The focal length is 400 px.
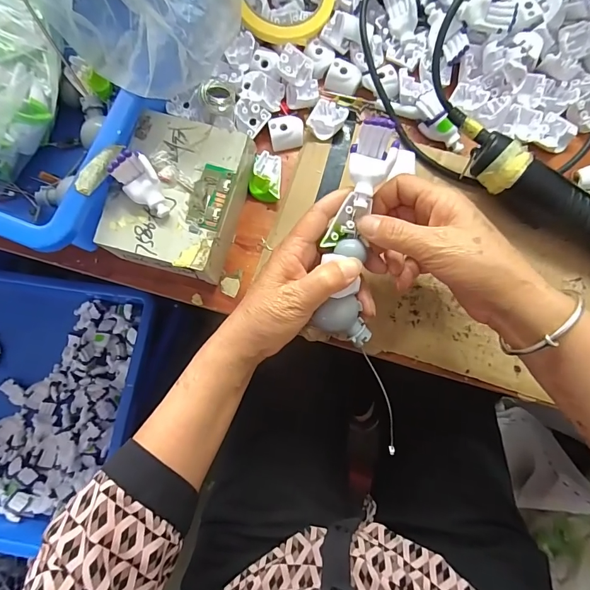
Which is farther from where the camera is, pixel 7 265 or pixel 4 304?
pixel 7 265

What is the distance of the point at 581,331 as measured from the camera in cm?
22.4

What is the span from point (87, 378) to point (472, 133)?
0.608m

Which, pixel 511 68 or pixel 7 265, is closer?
pixel 511 68

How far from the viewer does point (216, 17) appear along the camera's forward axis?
0.263 m

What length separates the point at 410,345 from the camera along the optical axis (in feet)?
1.107

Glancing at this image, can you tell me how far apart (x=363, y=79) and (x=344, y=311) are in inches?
9.06

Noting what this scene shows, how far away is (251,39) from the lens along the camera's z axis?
368mm

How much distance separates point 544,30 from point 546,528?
68.6 centimetres

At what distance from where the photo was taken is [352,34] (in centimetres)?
36.3

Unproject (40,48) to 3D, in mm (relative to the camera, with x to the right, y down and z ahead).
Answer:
(-208, -201, 322)

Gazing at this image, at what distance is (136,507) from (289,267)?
7.67 inches

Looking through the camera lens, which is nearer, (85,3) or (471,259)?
(471,259)

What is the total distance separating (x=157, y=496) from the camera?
0.274m

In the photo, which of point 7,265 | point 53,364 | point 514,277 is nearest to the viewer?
point 514,277

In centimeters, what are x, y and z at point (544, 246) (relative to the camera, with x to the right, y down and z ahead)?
(21.8, -4.3, 34.6)

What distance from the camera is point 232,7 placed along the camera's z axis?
26.4 cm

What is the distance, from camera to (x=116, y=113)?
300 millimetres

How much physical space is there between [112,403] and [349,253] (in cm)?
47.5

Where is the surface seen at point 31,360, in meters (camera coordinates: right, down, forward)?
(-0.425, 0.105, 0.637)

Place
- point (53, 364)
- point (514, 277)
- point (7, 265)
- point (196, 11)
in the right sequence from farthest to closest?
point (7, 265) → point (53, 364) → point (196, 11) → point (514, 277)

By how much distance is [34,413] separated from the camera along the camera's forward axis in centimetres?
61.4

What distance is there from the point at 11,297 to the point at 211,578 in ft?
1.765
